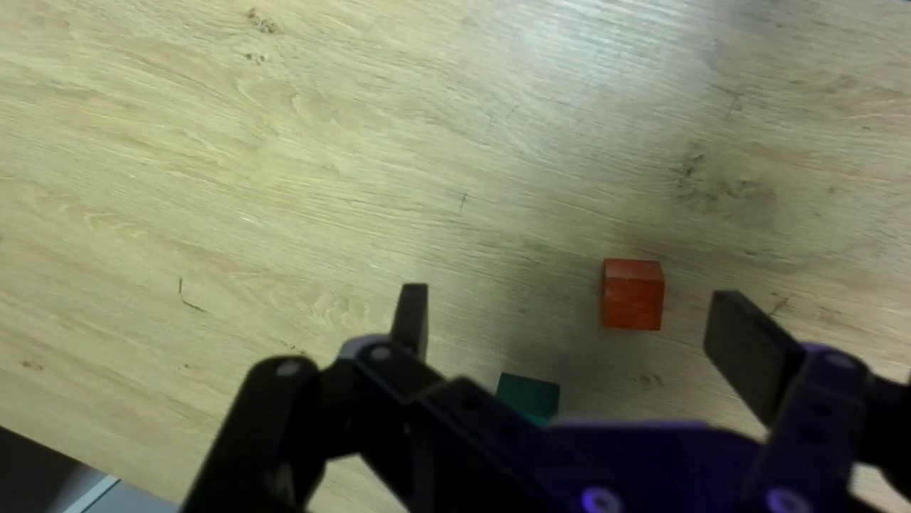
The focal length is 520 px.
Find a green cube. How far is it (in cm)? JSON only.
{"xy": [530, 395], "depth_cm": 41.4}
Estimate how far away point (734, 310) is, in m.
0.14
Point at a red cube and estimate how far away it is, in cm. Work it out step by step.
Location: (633, 296)
Opposite edges: (601, 293), (664, 296)
Apparent size = sqrt((664 - 601)^2 + (296 - 293)^2) = 63 px
Actual size: about 4.1 cm
Distance from the camera = focal length * actual size / apparent size = 520 * 4.1 / 63 = 33.8 cm
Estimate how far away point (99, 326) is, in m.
0.53
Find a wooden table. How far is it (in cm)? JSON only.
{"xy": [214, 179], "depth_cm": 44.7}
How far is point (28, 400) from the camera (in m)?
0.59
